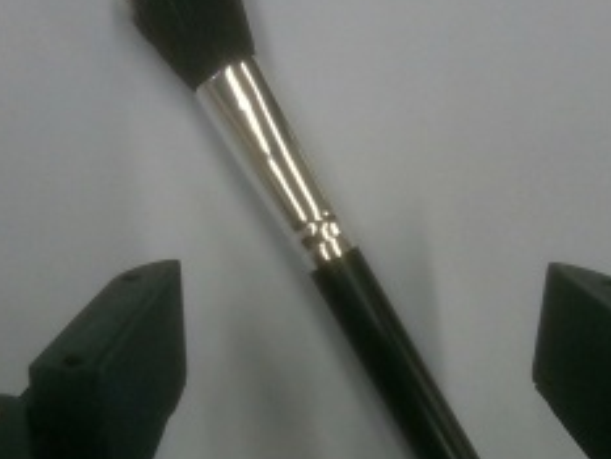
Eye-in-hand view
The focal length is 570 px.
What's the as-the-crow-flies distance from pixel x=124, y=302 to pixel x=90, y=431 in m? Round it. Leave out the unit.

0.02

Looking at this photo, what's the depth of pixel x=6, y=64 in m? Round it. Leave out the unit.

0.13

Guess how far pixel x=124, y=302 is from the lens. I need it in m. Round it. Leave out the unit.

0.08

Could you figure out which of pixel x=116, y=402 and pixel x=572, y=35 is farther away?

pixel x=572, y=35

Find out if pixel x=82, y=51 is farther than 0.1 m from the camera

yes

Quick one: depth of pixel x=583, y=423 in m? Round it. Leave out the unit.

0.08

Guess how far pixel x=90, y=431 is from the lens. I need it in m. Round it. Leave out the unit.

0.06

